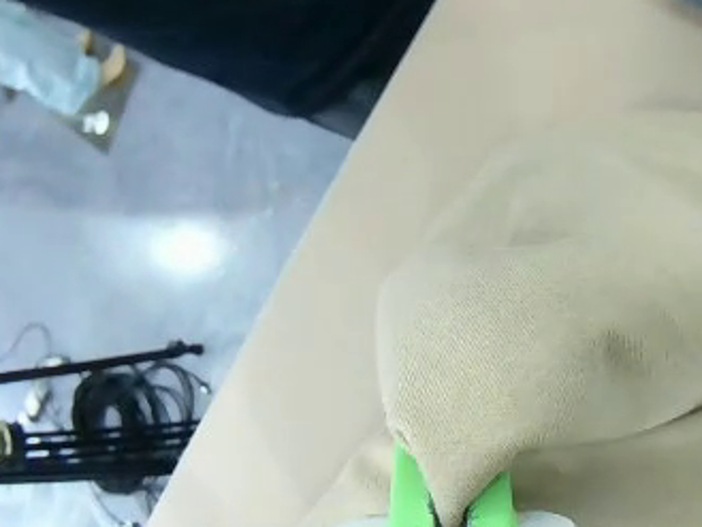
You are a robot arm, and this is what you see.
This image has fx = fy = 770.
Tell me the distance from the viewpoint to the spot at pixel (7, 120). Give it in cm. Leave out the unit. 247.0
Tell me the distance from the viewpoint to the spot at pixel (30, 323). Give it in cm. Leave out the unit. 229.8
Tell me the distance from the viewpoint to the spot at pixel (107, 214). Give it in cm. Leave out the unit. 209.2
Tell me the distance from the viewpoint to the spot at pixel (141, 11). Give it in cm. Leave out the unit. 52.7
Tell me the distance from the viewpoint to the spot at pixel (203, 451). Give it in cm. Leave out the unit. 66.6
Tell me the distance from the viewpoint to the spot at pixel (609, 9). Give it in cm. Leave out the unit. 47.1
